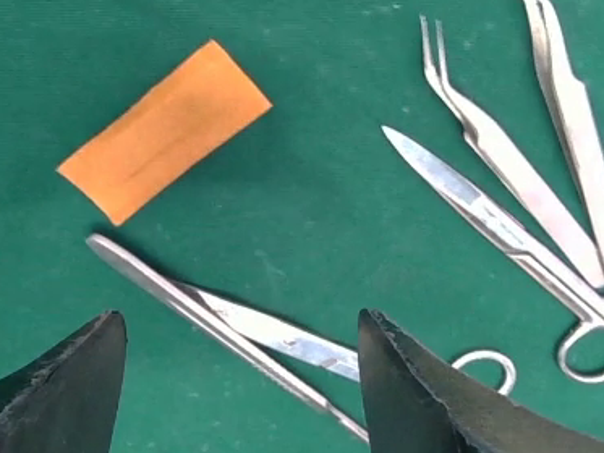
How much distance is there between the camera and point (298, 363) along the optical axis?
219 millimetres

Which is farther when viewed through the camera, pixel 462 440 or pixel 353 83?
pixel 353 83

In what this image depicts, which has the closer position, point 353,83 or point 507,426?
point 507,426

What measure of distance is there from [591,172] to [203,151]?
0.122 metres

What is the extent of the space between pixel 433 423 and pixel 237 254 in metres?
0.119

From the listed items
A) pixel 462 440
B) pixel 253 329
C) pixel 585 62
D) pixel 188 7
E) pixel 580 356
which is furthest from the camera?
pixel 580 356

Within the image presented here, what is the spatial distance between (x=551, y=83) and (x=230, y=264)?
111 mm

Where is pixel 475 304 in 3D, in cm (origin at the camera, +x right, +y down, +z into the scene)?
(5.9, 2.7, 22.0)

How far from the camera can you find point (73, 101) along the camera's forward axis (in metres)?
0.168

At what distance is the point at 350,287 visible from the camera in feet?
0.688

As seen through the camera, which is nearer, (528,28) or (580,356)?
(528,28)

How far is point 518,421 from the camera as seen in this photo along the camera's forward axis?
3.37 inches

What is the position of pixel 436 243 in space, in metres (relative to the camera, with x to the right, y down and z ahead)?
(0.043, 0.005, 0.207)

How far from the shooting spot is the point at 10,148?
171 mm

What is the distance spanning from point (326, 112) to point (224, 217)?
0.044 meters

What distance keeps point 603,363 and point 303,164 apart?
14.3cm

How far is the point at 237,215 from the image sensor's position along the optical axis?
19.2 centimetres

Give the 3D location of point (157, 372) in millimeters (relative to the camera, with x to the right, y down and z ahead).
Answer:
(-49, 50, 213)

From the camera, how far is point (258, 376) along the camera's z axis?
8.65 inches

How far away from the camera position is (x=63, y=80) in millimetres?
165

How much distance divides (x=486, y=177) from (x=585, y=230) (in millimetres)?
43

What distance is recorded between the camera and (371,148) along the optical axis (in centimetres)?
18.8

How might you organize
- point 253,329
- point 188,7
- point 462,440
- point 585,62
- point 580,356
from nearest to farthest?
point 462,440 < point 188,7 < point 585,62 < point 253,329 < point 580,356
